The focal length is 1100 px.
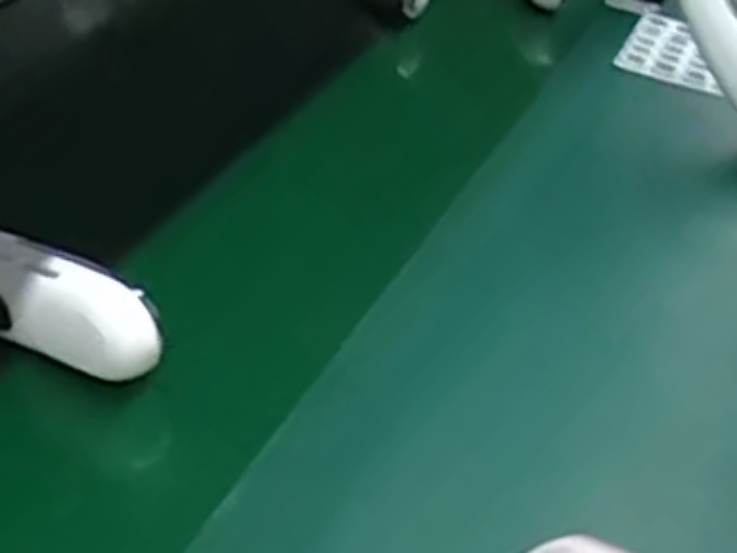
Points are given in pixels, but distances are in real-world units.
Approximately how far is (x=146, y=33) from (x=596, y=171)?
1.973m

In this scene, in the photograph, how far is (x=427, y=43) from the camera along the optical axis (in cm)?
91.3

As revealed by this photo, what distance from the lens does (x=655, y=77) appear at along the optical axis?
32.39 inches

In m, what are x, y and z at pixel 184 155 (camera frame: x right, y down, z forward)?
(-0.440, -0.289, 2.637)

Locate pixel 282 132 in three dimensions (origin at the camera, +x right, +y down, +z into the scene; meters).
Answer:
(-0.074, -0.124, 0.951)

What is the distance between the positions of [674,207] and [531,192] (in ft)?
0.323

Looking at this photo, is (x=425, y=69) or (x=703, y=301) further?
(x=425, y=69)

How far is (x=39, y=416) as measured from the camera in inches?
21.53

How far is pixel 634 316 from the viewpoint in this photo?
0.698 m

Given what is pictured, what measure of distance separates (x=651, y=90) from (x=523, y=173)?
0.394 ft

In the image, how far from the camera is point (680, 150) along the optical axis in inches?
30.02

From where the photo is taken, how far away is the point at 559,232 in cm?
75.5

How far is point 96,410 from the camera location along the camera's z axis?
548mm

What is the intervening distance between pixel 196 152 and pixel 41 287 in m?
2.244

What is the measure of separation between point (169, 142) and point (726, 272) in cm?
208.5

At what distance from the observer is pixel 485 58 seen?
36.23 inches

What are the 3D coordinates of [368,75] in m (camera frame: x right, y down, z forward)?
(0.000, -0.168, 0.919)

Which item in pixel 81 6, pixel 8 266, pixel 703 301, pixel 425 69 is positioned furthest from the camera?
pixel 81 6

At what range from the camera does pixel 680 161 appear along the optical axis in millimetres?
759

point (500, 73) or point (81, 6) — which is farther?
point (81, 6)

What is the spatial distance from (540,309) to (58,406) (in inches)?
12.75

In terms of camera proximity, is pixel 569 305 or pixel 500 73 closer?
pixel 569 305

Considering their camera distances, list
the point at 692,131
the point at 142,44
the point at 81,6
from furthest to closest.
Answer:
1. the point at 142,44
2. the point at 81,6
3. the point at 692,131
